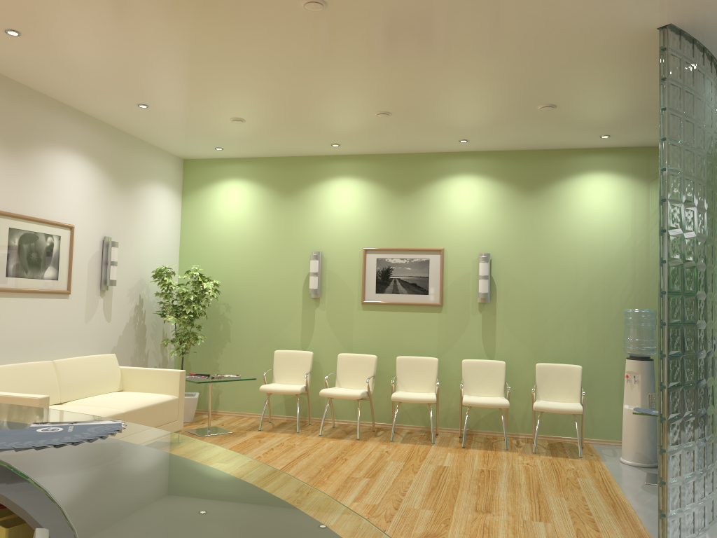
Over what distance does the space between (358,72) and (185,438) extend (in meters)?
4.13

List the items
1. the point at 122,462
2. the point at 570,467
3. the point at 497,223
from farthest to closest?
the point at 497,223 → the point at 570,467 → the point at 122,462

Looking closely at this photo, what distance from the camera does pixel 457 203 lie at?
7.46 m

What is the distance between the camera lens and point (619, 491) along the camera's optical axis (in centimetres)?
511

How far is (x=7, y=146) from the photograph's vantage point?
5413mm

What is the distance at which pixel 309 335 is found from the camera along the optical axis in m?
7.78

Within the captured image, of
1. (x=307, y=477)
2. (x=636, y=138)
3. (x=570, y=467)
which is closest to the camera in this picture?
(x=307, y=477)

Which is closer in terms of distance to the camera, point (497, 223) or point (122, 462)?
point (122, 462)

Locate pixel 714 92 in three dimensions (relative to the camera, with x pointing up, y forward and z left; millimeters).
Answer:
(1307, 4589, -2631)

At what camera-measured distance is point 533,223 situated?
23.8 feet

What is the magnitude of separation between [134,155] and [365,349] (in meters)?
3.57

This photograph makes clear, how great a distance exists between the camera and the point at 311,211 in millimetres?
7885

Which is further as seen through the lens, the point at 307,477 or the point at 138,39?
the point at 307,477

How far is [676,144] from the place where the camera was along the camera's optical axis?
13.4 ft

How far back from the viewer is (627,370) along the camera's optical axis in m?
6.12

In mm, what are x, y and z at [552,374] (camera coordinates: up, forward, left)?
(-1168, 6880, -2145)

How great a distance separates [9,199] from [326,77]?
2976 millimetres

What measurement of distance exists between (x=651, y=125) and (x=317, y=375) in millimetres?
4663

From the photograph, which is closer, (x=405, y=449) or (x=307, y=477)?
(x=307, y=477)

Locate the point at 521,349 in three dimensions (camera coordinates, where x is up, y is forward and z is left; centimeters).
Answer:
(-94, 718, -188)

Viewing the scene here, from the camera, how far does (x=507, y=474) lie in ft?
18.1

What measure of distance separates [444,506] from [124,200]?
15.9 feet

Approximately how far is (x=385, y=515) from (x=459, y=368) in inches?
126
